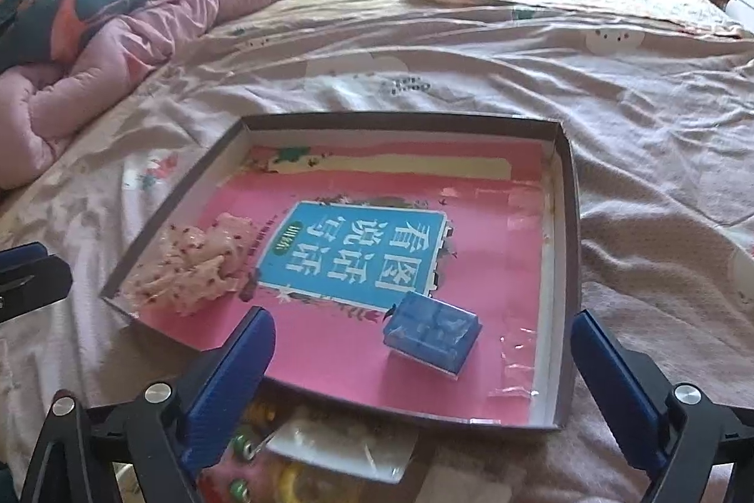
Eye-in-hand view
Side to side, the width of the blue box is about 0.046 meters.
The depth of the blue box is 0.182 meters.
